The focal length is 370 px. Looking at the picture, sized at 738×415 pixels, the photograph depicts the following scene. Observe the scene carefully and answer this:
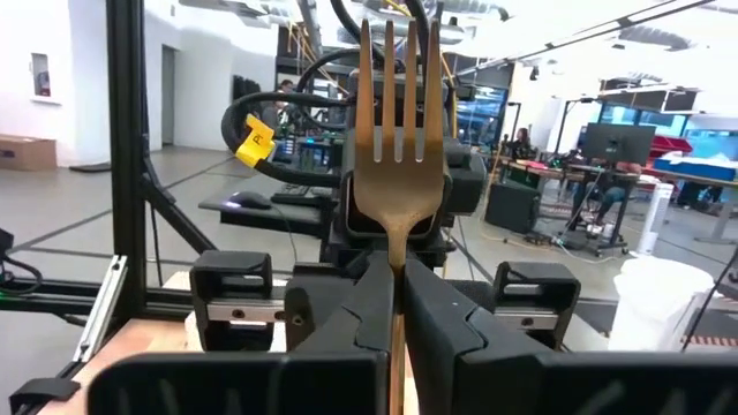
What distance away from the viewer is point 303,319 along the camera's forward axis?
162mm

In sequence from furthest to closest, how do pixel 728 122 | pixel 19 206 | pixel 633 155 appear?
pixel 728 122
pixel 633 155
pixel 19 206

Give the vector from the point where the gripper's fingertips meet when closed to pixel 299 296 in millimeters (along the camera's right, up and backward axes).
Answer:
(-39, -19, -51)

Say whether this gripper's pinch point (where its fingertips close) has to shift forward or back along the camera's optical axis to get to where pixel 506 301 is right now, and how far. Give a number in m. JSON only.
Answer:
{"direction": "forward", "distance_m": 0.077}

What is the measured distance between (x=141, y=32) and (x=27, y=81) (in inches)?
205.11

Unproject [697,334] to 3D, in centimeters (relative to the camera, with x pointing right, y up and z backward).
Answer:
(228.1, -86.3, -254.8)

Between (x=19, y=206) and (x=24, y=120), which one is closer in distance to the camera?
(x=19, y=206)

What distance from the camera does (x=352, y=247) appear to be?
195 millimetres

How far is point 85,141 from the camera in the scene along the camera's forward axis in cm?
445.0

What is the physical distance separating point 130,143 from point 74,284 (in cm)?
29.0

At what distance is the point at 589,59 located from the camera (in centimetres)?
484.7

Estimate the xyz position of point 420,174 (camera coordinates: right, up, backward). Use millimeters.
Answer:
(15, 9, -101)

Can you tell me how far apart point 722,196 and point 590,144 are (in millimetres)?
2355

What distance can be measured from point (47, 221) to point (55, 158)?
1.886 m

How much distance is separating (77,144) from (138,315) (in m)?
4.941

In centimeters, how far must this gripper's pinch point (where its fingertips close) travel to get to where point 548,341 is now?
11.9

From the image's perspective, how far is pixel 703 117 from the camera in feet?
15.280

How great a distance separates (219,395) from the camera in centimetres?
3.5

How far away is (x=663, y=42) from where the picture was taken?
4380 mm

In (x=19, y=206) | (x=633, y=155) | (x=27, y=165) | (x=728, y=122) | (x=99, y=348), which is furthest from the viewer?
(x=728, y=122)

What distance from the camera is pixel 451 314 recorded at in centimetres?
7.2

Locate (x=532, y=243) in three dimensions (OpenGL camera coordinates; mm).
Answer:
(1839, -378, -4123)

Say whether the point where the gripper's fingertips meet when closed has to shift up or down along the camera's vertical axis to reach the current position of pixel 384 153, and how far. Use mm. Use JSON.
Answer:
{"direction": "up", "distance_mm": 33}

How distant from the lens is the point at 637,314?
1924 millimetres

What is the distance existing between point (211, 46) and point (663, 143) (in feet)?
20.897

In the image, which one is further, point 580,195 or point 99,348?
point 580,195

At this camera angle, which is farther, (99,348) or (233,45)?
(233,45)
